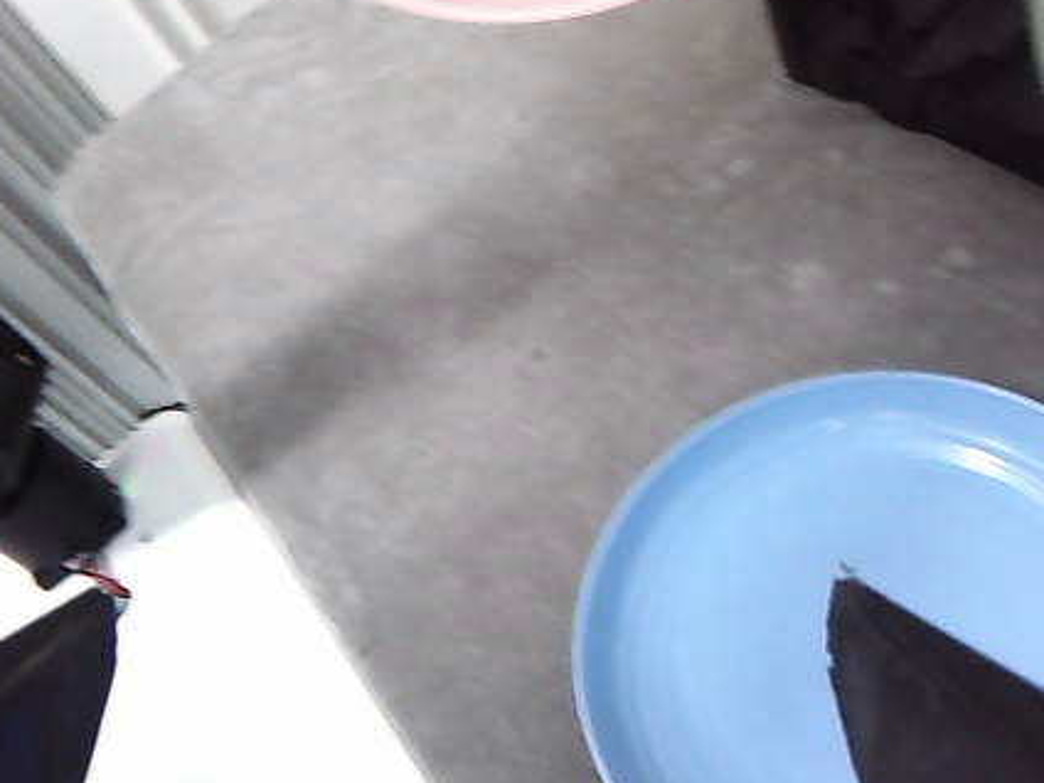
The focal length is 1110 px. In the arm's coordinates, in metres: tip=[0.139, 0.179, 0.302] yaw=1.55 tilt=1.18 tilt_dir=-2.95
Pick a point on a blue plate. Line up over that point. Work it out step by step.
Blue plate: at (995, 555)
Spot straight below the gripper: below the image
Gap right in the image ≈ 0.065 m
Gap up in the image ≈ 0.145 m
Image right, in the arm's axes = (cos(yaw), sin(yaw)) = (cos(1.55), sin(1.55)) = (0.021, 1.000)
Image up, in the arm's axes = (-sin(yaw), cos(yaw)) = (-1.000, 0.021)
Move = gap right × image right + gap up × image up = 0.065 × (0.021, 1.000) + 0.145 × (-1.000, 0.021) = (-0.144, 0.068) m
Goal = tip + move = (0.139, 0.179) + (-0.144, 0.068) = (-0.005, 0.247) m
Length of the move = √((-0.144)² + 0.068²) = 0.159 m
Already lined up (within 0.02 m)? 0.159 ≥ 0.02, so no
